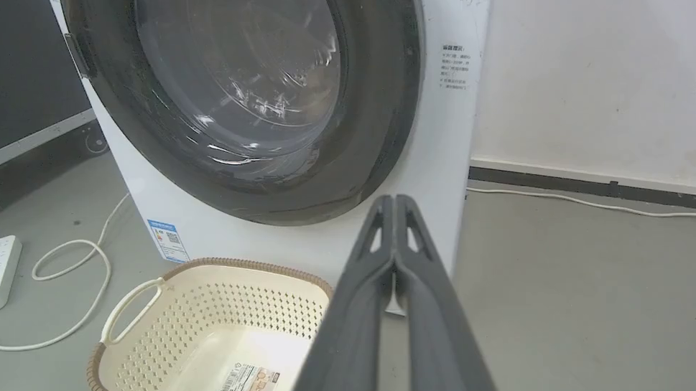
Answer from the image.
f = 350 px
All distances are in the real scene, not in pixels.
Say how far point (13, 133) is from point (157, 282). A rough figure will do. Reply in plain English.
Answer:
A straight line from point (13, 133) to point (157, 282) would be 84 centimetres long.
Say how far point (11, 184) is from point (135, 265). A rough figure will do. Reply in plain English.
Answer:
A straight line from point (11, 184) to point (135, 265) would be 71 centimetres long.
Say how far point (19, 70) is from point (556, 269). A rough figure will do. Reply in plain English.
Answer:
A straight line from point (19, 70) to point (556, 269) would be 148 centimetres long.
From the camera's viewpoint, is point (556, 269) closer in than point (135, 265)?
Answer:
yes
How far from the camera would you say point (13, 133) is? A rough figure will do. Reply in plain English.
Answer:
The distance between the camera and point (13, 133) comes out to 103 centimetres.
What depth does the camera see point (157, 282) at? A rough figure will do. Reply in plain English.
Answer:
The camera sees point (157, 282) at a depth of 58 centimetres.
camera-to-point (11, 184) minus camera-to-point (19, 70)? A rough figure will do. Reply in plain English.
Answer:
Point (11, 184) is more remote from the camera than point (19, 70) by 17 centimetres.
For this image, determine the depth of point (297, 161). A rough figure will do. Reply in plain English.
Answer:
Seen from the camera, point (297, 161) lies at a depth of 48 centimetres.
